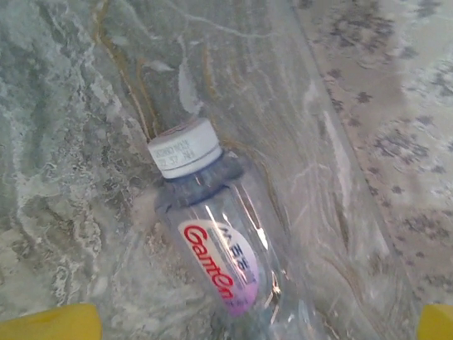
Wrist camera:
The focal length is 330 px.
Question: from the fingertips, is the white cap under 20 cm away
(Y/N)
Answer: Y

